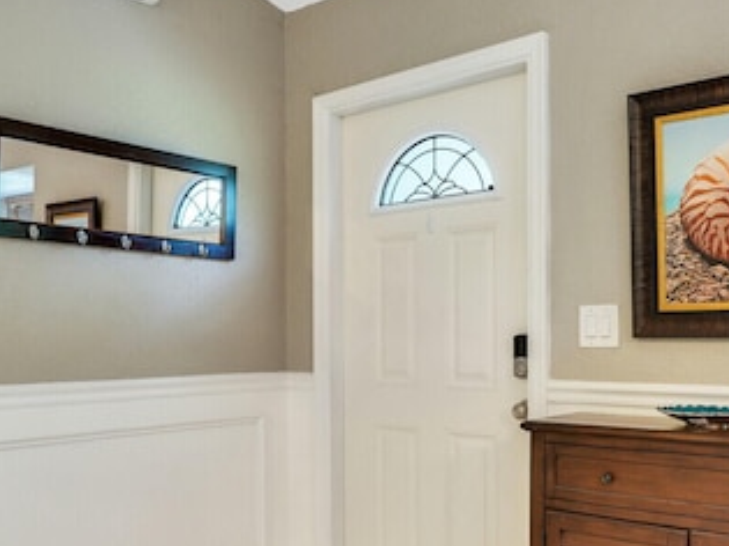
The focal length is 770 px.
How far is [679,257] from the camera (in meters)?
2.10

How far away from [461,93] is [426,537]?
1.58 m

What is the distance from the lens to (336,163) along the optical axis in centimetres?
311

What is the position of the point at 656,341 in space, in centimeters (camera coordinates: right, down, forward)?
(84, 20, 215)

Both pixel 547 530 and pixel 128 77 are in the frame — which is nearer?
pixel 547 530

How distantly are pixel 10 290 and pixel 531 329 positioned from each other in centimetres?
160

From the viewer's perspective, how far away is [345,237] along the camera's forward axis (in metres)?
3.09

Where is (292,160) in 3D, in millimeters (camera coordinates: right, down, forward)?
(-279, -442, 3217)

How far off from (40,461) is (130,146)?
1.07 metres

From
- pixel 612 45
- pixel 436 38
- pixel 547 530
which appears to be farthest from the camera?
pixel 436 38

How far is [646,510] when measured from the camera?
1785mm

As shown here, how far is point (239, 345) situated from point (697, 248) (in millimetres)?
1723

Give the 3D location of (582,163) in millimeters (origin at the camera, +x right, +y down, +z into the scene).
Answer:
(664, -329, 2348)

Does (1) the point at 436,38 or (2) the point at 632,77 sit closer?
(2) the point at 632,77

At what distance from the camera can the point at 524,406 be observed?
2.46 m

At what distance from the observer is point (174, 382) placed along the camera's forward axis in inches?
110

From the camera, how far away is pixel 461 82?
8.85ft

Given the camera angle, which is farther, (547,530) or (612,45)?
(612,45)

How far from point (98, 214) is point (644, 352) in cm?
179

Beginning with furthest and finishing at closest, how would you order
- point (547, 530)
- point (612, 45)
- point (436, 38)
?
point (436, 38) > point (612, 45) > point (547, 530)

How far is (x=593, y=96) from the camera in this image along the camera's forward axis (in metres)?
2.34

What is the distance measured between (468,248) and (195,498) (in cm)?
136

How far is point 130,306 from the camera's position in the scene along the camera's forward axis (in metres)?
2.72
